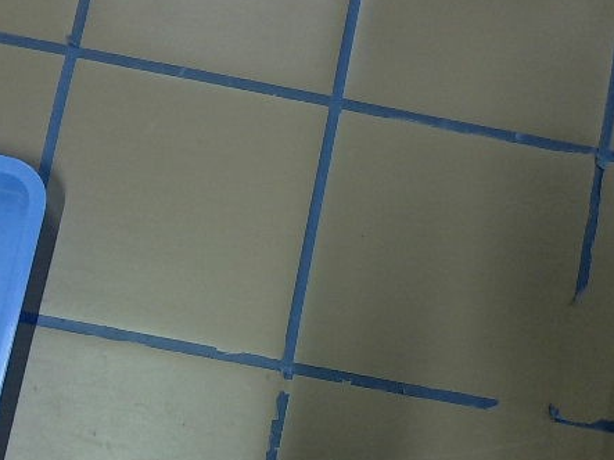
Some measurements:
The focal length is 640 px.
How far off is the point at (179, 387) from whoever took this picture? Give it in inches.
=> Roughly 21.2 inches from the viewpoint.
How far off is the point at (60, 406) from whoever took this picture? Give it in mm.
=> I'd estimate 528 millimeters.
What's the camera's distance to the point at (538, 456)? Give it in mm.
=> 558 millimeters.
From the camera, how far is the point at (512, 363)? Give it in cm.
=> Roughly 56.7 centimeters from the viewpoint.
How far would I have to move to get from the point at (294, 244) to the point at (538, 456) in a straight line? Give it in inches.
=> Around 11.0 inches, point to point.
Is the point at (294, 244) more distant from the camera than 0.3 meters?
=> yes
